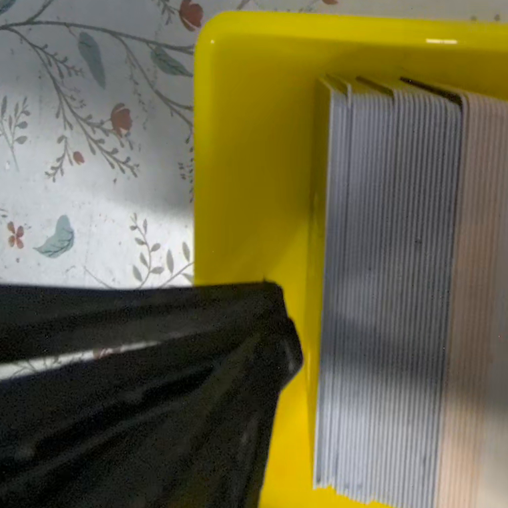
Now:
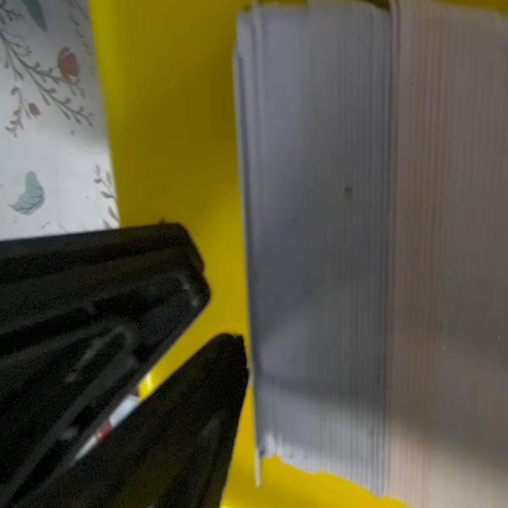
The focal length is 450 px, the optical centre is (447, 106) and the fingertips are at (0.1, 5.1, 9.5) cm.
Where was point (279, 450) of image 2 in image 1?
[335, 479]
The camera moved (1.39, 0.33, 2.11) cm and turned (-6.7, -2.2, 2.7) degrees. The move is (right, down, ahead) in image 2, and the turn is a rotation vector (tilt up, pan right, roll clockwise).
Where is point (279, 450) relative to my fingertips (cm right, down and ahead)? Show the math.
Match in image 1: (335, 479)
Lens distortion: small
Corrected for the turn = (335, 479) rotated by (6.7, 2.2, -2.7) degrees = (377, 399)
Parallax in x = 377 - 279 = 98 px
Pixels from centre = 377 - 447 = -70 px
Depth = (focal length * move right - pixels from centre * move ahead) / parallax = (450 * 1.39 - (-70) * 2.11) / 98 = (625.5 - (-147.7)) / 98 = 773.2 / 98 = 7.9 cm
Right of the camera ~ -3.0 cm
Down from the camera ~ 5.7 cm
From the fingertips = (right, down, depth) - fingertips = (-3.0, 5.7, 7.9) - (0.1, 5.1, 9.5) = (-3.1, 0.6, -1.6) cm
Between the fingers? maybe
